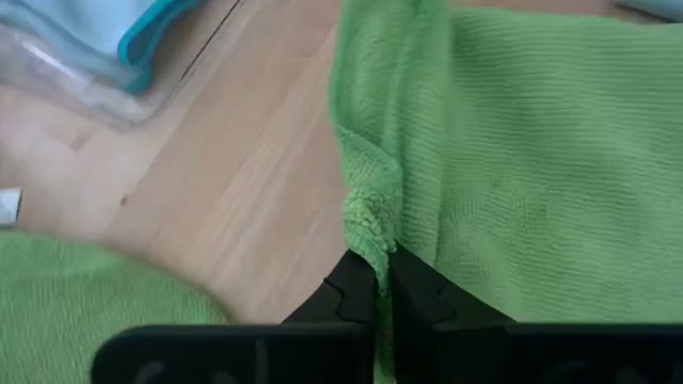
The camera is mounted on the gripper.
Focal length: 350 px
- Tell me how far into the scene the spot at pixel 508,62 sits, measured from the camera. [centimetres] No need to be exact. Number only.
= 13
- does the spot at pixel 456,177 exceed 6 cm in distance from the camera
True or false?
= True.
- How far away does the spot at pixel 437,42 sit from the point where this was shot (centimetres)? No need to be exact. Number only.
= 13
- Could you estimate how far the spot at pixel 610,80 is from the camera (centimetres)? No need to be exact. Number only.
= 13
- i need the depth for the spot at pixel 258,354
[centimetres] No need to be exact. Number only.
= 4
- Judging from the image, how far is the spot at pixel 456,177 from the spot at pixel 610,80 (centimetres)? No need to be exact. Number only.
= 7
